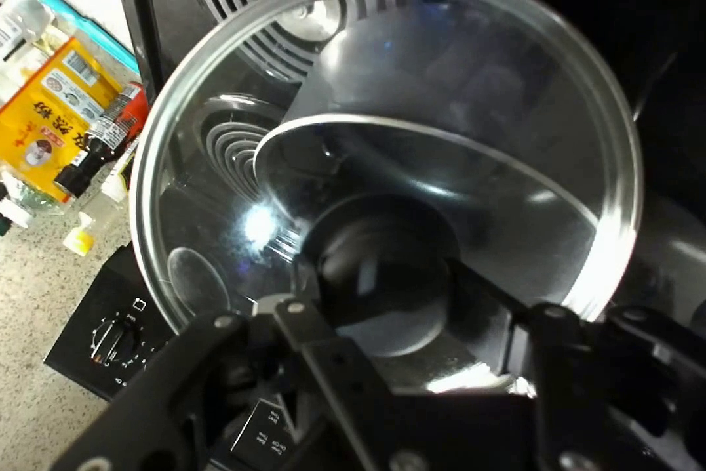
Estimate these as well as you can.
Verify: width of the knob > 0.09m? No.
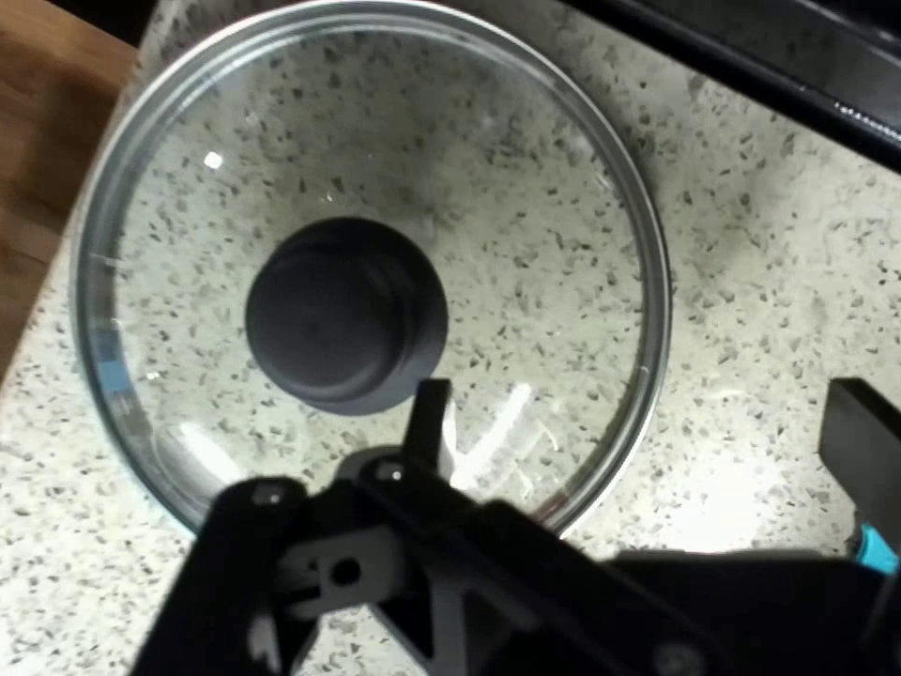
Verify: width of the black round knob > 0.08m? No.
